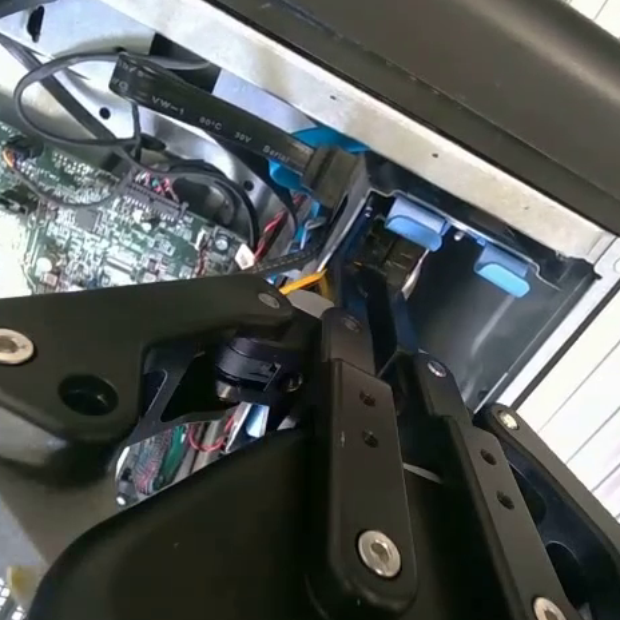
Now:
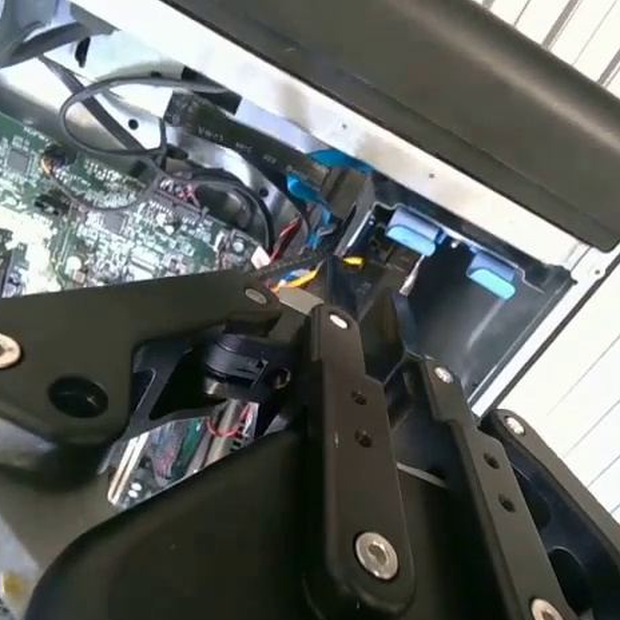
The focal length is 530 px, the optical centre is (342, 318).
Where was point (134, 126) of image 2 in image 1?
[106, 115]
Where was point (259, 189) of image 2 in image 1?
[243, 181]
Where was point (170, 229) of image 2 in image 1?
[147, 226]
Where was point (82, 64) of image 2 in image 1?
[35, 38]
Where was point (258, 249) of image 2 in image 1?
[242, 246]
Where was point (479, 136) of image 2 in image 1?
[490, 109]
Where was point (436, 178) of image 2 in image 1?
[440, 158]
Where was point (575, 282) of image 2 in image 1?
[598, 277]
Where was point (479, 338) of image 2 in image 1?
[485, 340]
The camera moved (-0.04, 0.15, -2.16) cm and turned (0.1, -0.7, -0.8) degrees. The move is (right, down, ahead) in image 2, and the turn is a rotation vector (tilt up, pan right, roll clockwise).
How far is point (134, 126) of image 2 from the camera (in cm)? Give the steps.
Same point in image 1: (106, 115)
Lens distortion: small
Corrected for the turn = (106, 115) rotated by (-0.1, 0.7, 0.8) degrees = (117, 114)
Disparity in x = 117 - 134 = -17 px
Pixels from centre = 117 - 342 = -225 px
Depth = (focal length * move right - pixels from centre * move ahead) / disparity = (530 * (-0.04) - (-225) * (-2.16)) / (-17) = (-21.2 - 486) / (-17) = -507.2 / (-17) = 29.8 cm
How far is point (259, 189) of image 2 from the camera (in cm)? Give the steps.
Same point in image 1: (243, 181)
Lens distortion: small
Corrected for the turn = (243, 181) rotated by (-0.1, 0.7, 0.8) degrees = (252, 181)
Disparity in y = 181 - 189 = -8 px, too small to triangulate
Depth by eye ≈ 31.2 cm
